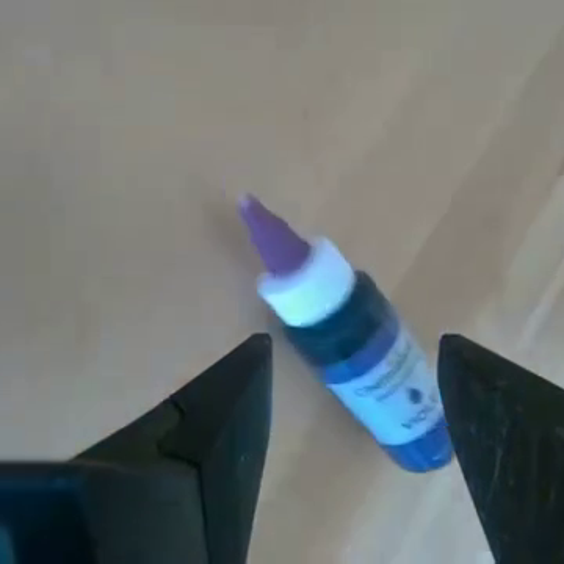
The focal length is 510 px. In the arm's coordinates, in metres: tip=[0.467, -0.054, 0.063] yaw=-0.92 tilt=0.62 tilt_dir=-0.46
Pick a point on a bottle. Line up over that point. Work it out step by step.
Bottle: pixel (348, 334)
Spot straight below the gripper: (218, 319)
Error right in the image ≈ 0.029 m
Error up in the image ≈ -0.003 m
Image right, in the arm's axes = (cos(yaw), sin(yaw)) = (cos(-0.92), sin(-0.92)) = (0.606, -0.796)
Image up, in the arm's axes = (-sin(yaw), cos(yaw)) = (0.796, 0.606)
Move = error right × image right + error up × image up = 0.029 × (0.606, -0.796) + (-0.003) × (0.796, 0.606) = (0.015, -0.025) m
Target = tip + move = (0.467, -0.054) + (0.015, -0.025) = (0.482, -0.079) m
Distance to move = √(0.015² + (-0.025)²) = 0.029 m
Lined up before moving (within 0.02 m)? 0.029 ≥ 0.02, so no
